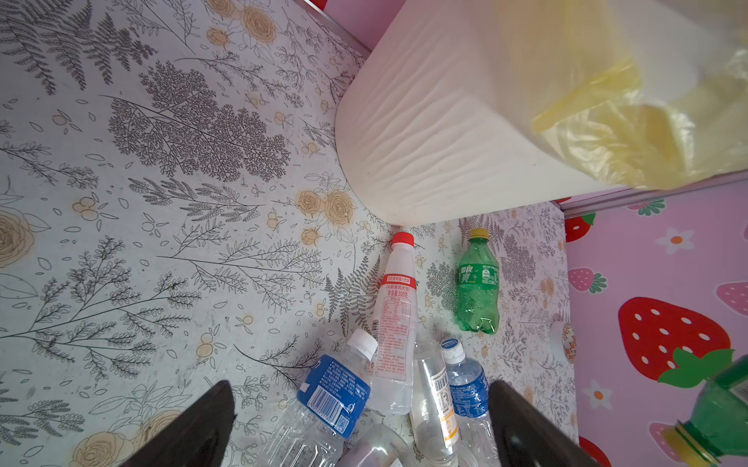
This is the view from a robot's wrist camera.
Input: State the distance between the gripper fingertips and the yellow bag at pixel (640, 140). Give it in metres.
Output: 0.198 metres
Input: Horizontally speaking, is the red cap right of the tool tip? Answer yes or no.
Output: Yes
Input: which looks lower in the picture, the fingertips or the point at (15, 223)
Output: The fingertips
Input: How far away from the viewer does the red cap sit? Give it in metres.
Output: 0.361 metres
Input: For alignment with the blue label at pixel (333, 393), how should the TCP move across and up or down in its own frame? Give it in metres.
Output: 0.026 metres left and 0.137 metres down
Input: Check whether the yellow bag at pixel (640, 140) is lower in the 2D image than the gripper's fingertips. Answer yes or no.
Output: No
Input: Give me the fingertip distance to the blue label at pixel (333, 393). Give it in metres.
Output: 0.172 metres
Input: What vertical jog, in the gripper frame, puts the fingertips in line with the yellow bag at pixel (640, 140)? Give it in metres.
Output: 0.071 metres up
